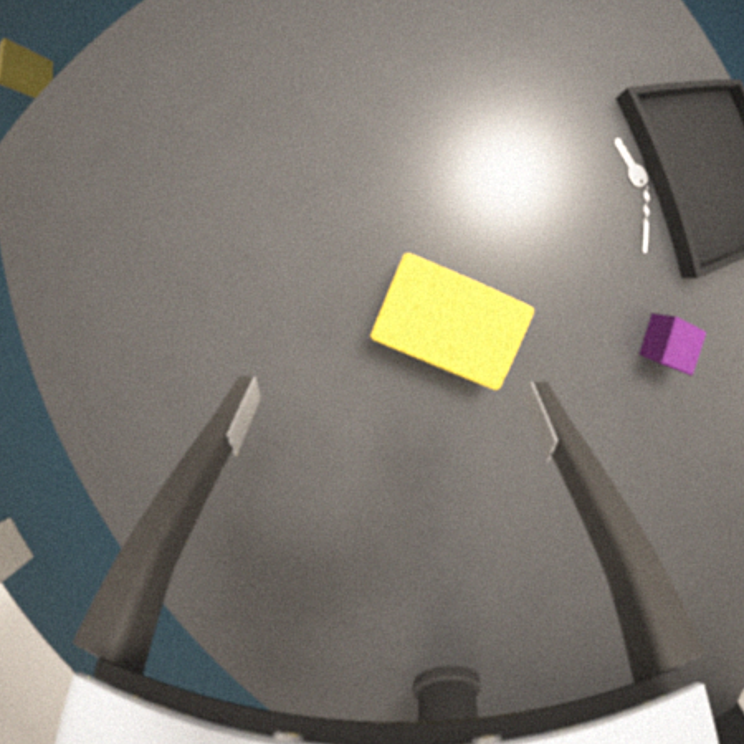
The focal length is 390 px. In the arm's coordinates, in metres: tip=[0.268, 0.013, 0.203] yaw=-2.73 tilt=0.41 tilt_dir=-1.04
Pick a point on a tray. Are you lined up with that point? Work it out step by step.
Tray: at (708, 171)
Where the gripper would land: (403, 344)
Offset right in the image ≈ 0.295 m
Offset up in the image ≈ 0.173 m
Image right, in the arm's axes = (cos(yaw), sin(yaw)) = (cos(-2.73), sin(-2.73)) = (-0.916, -0.400)
Image up, in the arm's axes = (-sin(yaw), cos(yaw)) = (0.400, -0.916)
Move = offset right × image right + offset up × image up = 0.295 × (-0.916, -0.400) + 0.173 × (0.400, -0.916) = (-0.201, -0.276) m
New position = tip + move = (0.268, 0.013) + (-0.201, -0.276) = (0.067, -0.263) m
Length of the move = √((-0.201)² + (-0.276)²) = 0.341 m
Lined up (within 0.02 m)? 0.341 ≥ 0.02, so no
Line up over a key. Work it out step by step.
Key: at (634, 169)
Where the gripper would land: (403, 344)
Offset right in the image ≈ 0.199 m
Offset up in the image ≈ 0.154 m
Image right, in the arm's axes = (cos(yaw), sin(yaw)) = (cos(-2.73), sin(-2.73)) = (-0.916, -0.400)
Image up, in the arm's axes = (-sin(yaw), cos(yaw)) = (0.400, -0.916)
Move = offset right × image right + offset up × image up = 0.199 × (-0.916, -0.400) + 0.154 × (0.400, -0.916) = (-0.121, -0.221) m
New position = tip + move = (0.268, 0.013) + (-0.121, -0.221) = (0.147, -0.208) m
Length of the move = √((-0.121)² + (-0.221)²) = 0.252 m
Lined up already (within 0.02 m)? 0.252 ≥ 0.02, so no
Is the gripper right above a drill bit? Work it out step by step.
Drill bit: at (645, 222)
Where the gripper would land: (403, 344)
Offset right in the image ≈ 0.208 m
Offset up in the image ≈ 0.107 m
Image right, in the arm's axes = (cos(yaw), sin(yaw)) = (cos(-2.73), sin(-2.73)) = (-0.916, -0.400)
Image up, in the arm's axes = (-sin(yaw), cos(yaw)) = (0.400, -0.916)
Move = offset right × image right + offset up × image up = 0.208 × (-0.916, -0.400) + 0.107 × (0.400, -0.916) = (-0.148, -0.181) m
New position = tip + move = (0.268, 0.013) + (-0.148, -0.181) = (0.120, -0.168) m
Length of the move = √((-0.148)² + (-0.181)²) = 0.234 m
Lined up (within 0.02 m)? 0.234 ≥ 0.02, so no
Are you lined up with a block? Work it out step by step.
Block: at (672, 343)
Where the gripper would land: (403, 344)
Offset right in the image ≈ 0.217 m
Offset up in the image ≈ 0.007 m
Image right, in the arm's axes = (cos(yaw), sin(yaw)) = (cos(-2.73), sin(-2.73)) = (-0.916, -0.400)
Image up, in the arm's axes = (-sin(yaw), cos(yaw)) = (0.400, -0.916)
Move = offset right × image right + offset up × image up = 0.217 × (-0.916, -0.400) + 0.007 × (0.400, -0.916) = (-0.196, -0.093) m
New position = tip + move = (0.268, 0.013) + (-0.196, -0.093) = (0.072, -0.080) m
Length of the move = √((-0.196)² + (-0.093)²) = 0.217 m
Lined up (within 0.02 m)? 0.217 ≥ 0.02, so no
